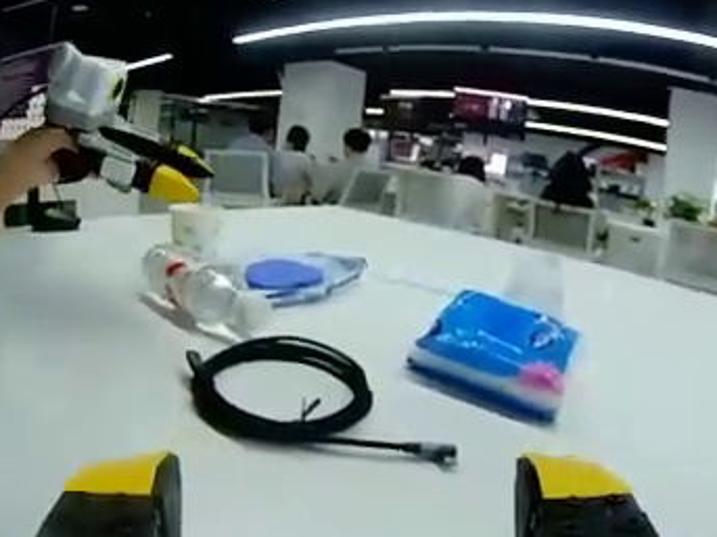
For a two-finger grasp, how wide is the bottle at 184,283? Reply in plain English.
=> Roughly 49 millimeters.
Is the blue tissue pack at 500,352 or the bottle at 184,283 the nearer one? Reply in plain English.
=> The blue tissue pack.
